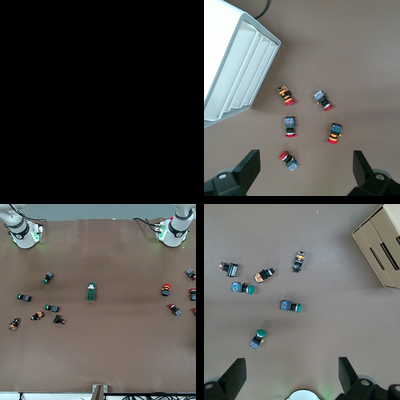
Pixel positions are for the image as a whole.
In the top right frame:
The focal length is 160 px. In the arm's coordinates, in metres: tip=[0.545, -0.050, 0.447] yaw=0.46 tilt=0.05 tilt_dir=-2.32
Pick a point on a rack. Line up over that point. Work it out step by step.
Rack: pixel (221, 78)
Spot straight below the gripper: (318, 103)
Offset right in the image ≈ -0.219 m
Offset up in the image ≈ 0.094 m
Image right, in the arm's axes = (cos(yaw), sin(yaw)) = (cos(0.46), sin(0.46)) = (0.896, 0.444)
Image up, in the arm's axes = (-sin(yaw), cos(yaw)) = (-0.444, 0.896)
Move = offset right × image right + offset up × image up = -0.219 × (0.896, 0.444) + 0.094 × (-0.444, 0.896) = (-0.238, -0.013) m
Target = tip + move = (0.545, -0.050) + (-0.238, -0.013) = (0.307, -0.063) m
Distance to move = √((-0.238)² + (-0.013)²) = 0.238 m
Lined up already (within 0.02 m)? 0.238 ≥ 0.02, so no
